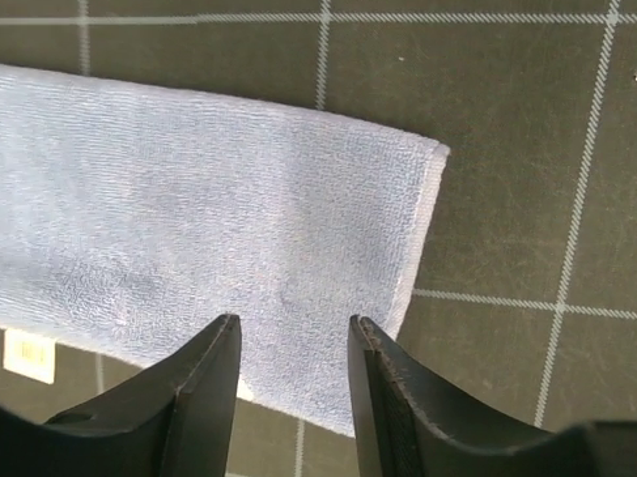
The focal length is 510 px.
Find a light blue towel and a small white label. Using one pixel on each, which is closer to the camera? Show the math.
Light blue towel: at (94, 214), depth ~ 22.0 cm
Small white label: at (28, 353), depth ~ 27.3 cm
Comparison: 22.0 < 27.3
Answer: light blue towel
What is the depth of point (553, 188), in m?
0.197
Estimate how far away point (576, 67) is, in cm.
18.6
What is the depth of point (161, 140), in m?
0.204
